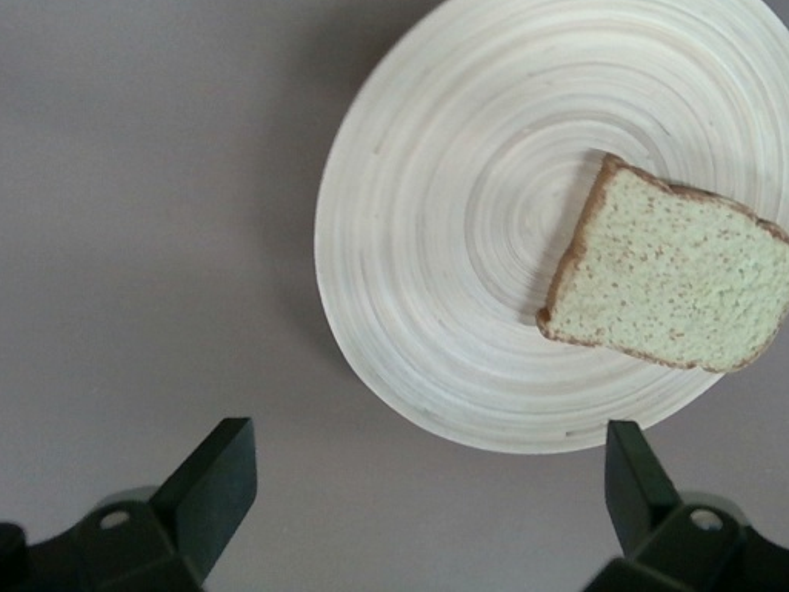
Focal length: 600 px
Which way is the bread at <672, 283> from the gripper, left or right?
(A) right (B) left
A

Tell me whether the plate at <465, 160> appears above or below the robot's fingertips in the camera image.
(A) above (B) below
A

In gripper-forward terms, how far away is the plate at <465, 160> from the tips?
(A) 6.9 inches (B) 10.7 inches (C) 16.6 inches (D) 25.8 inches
A

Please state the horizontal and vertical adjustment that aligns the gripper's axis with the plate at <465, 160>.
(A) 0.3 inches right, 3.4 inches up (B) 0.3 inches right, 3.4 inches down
A

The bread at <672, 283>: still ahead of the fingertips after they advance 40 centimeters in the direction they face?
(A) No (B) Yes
A

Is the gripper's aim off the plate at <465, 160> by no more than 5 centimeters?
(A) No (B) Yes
A

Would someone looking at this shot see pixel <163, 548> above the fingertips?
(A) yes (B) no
B

